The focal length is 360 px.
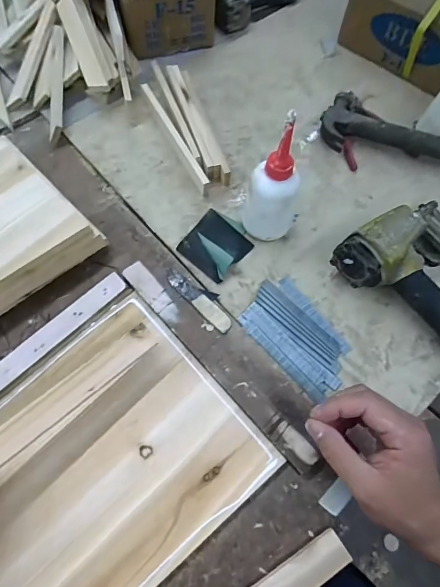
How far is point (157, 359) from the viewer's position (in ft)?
1.24

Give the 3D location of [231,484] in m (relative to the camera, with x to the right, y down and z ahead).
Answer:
(0.011, 0.181, 0.338)

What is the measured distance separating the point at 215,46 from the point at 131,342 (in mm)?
548

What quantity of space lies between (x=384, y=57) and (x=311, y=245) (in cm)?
37.4

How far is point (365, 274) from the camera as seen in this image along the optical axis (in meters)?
0.40

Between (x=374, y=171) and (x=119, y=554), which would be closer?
(x=119, y=554)

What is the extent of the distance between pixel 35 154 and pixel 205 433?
0.46m

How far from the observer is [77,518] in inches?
12.57

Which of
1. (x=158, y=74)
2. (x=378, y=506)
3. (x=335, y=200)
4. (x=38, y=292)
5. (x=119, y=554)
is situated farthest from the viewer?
(x=158, y=74)

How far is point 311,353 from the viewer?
0.41m

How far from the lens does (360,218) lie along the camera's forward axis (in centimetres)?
48.1

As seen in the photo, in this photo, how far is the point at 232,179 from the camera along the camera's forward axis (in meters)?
0.50

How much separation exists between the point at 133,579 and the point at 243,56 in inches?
28.40

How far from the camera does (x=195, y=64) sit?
0.59 meters

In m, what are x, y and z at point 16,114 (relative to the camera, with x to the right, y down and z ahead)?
(-0.303, -0.267, 0.532)

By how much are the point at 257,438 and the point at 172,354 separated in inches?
4.75

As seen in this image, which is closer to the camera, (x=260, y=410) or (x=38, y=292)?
(x=260, y=410)

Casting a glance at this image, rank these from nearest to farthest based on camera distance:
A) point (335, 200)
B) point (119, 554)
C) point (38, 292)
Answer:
point (119, 554) < point (38, 292) < point (335, 200)

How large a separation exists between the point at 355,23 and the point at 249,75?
18.8cm

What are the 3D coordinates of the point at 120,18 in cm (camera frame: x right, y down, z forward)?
(-15.5, -43.0, 55.8)

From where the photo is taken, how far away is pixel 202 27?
579 mm

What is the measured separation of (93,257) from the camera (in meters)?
0.44

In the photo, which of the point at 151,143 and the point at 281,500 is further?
the point at 151,143
